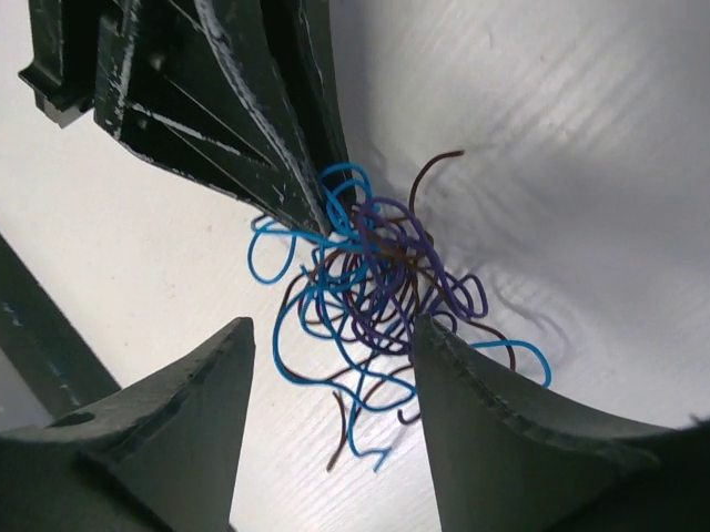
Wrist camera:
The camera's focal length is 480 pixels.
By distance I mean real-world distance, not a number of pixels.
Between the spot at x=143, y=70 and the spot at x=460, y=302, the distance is 137 millimetres.
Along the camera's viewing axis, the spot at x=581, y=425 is 68 millimetres out.
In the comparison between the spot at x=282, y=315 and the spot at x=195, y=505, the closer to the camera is the spot at x=195, y=505.
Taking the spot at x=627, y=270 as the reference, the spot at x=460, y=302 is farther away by 32 millimetres.
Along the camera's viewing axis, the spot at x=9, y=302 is 402 millimetres out.
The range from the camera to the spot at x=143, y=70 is 140 millimetres.
